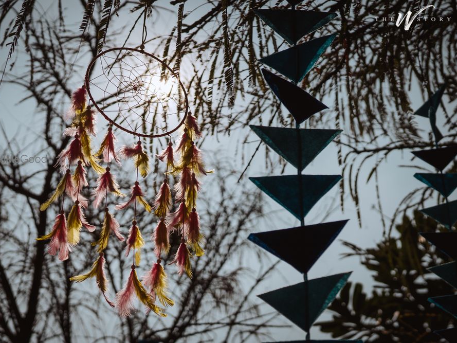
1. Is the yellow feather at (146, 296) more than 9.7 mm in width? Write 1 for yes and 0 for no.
1
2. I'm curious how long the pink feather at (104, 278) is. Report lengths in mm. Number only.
95
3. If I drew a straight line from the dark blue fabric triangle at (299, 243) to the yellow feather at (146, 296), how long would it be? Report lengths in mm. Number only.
320
